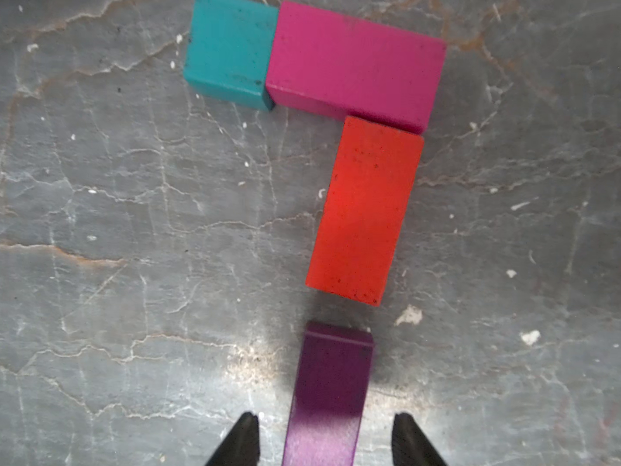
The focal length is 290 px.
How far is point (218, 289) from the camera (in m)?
0.128
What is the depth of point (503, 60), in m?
0.116
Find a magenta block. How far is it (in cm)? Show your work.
Position in the image: (349, 65)
Edge pixels: (272, 49), (436, 90)
Size in the image = sqrt((436 - 272)^2 + (90 - 49)^2) = 169 px
Real size ≈ 6.0 cm
Depth = focal length * real size / size in the image = 290 * 6.0 / 169 = 10.3 cm
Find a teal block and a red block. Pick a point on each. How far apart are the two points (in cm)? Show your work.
Teal block: pixel (232, 25), depth ≈ 10.5 cm
Red block: pixel (377, 156), depth ≈ 10.7 cm
Offset across the image ≈ 6.8 cm
Depth offset = 10.7 - 10.5 = 0.2 cm
Distance = sqrt(offset across the image^2 + depth offset^2) = sqrt(6.8^2 + 0.2^2) = 6.8 cm
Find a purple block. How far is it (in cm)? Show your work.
Position in the image: (334, 367)
Edge pixels: (293, 399), (362, 411)
Size in the image = sqrt((362 - 293)^2 + (411 - 399)^2) = 70 px
Real size ≈ 2.7 cm
Depth = focal length * real size / size in the image = 290 * 2.7 / 70 = 11.2 cm
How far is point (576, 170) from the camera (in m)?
0.119
